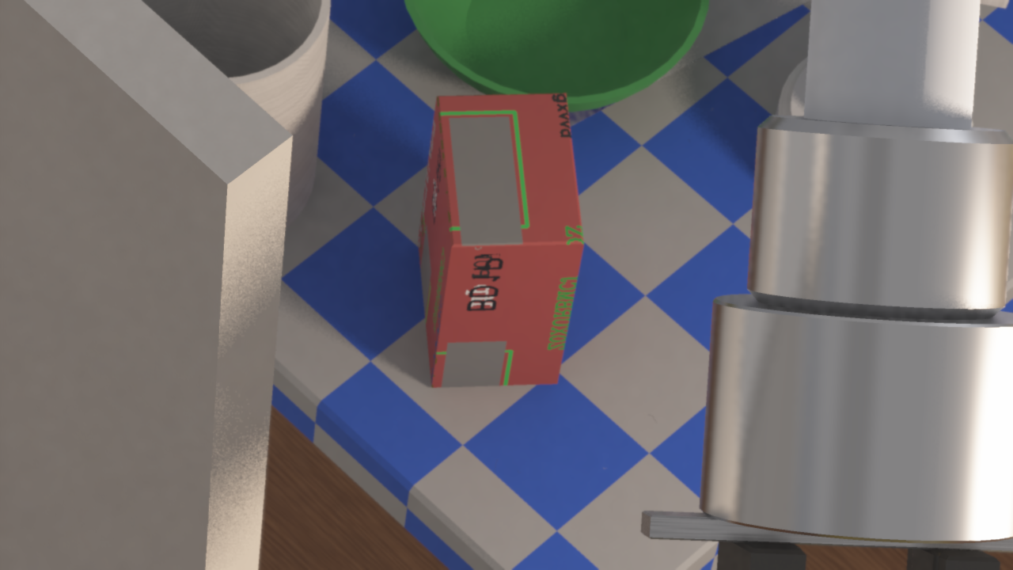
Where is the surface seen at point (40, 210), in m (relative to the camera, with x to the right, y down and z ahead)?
(-0.114, -0.018, 1.009)

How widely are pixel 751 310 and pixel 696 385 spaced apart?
47.7cm

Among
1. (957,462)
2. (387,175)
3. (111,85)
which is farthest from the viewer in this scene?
(387,175)

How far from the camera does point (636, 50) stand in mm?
1559

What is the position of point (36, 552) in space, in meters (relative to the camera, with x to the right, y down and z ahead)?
(-0.132, 0.075, 1.158)

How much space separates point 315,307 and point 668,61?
15.9 cm

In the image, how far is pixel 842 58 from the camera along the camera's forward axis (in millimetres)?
1019

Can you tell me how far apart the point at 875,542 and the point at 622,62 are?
0.543 metres

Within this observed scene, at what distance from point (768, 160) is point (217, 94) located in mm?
159

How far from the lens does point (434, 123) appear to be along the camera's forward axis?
144.7cm

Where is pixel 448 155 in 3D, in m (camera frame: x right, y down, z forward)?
(-0.020, -0.044, 1.422)

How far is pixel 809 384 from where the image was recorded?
1004mm

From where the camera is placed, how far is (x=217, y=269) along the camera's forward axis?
3.124ft

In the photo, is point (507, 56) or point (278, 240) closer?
point (278, 240)

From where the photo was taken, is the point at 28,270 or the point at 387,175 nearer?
the point at 28,270

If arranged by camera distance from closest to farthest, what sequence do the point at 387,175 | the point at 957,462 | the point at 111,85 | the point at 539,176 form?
the point at 111,85, the point at 957,462, the point at 539,176, the point at 387,175

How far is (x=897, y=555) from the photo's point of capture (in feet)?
7.532

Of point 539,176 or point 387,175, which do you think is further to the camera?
point 387,175

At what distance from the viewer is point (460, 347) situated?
1.458 metres

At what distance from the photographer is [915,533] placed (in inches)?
39.49

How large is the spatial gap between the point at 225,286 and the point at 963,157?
0.186m

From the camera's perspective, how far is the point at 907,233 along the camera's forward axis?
1006 mm

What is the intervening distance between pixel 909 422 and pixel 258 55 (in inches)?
22.30
